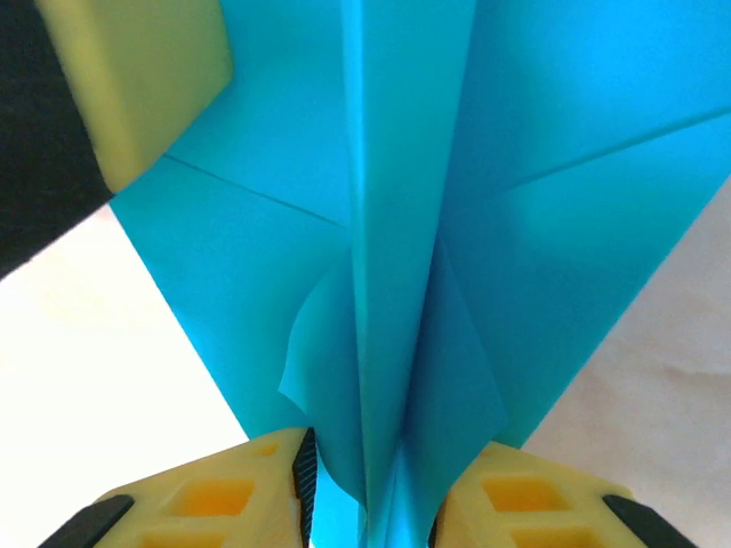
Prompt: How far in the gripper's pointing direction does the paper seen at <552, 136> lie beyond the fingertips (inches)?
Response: 0.5 inches

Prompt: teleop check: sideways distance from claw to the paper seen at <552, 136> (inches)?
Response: 1.3 inches to the right

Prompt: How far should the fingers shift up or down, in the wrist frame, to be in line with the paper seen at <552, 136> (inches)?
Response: 2.4 inches up

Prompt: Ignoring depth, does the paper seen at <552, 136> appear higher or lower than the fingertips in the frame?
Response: higher

